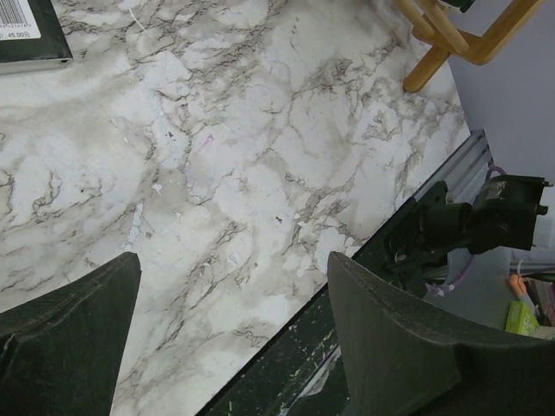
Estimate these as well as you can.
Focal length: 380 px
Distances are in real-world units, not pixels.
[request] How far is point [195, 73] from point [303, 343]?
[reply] about 11.2 inches
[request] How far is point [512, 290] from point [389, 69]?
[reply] about 21.1 inches
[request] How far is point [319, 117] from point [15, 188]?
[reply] about 12.4 inches
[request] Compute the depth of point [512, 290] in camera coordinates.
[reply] about 30.9 inches
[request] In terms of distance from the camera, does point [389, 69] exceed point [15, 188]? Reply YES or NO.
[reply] YES
